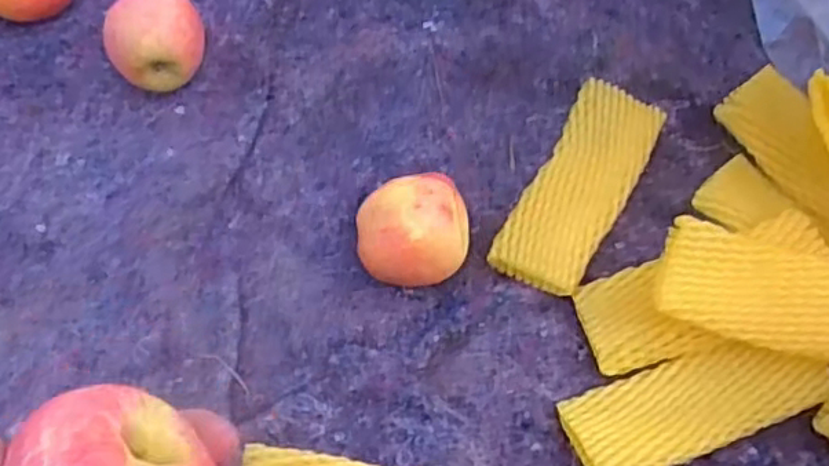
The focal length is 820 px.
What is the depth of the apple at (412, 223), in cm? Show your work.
Edges: (412, 174), (412, 287)
True size ≈ 7.1 cm
Size in pixels = 287 − 174 = 113 px
Distance from the camera = focal length × true size / size in pixels = 820 × 7.1 / 113 = 51.5 cm
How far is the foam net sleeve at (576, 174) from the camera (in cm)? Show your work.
Edges: (631, 94), (523, 282)
True size ≈ 14.0 cm
Size in pixels = √((631 − 523)² + (282 − 94)²) = 217 px
Distance from the camera = focal length × true size / size in pixels = 820 × 14.0 / 217 = 52.9 cm
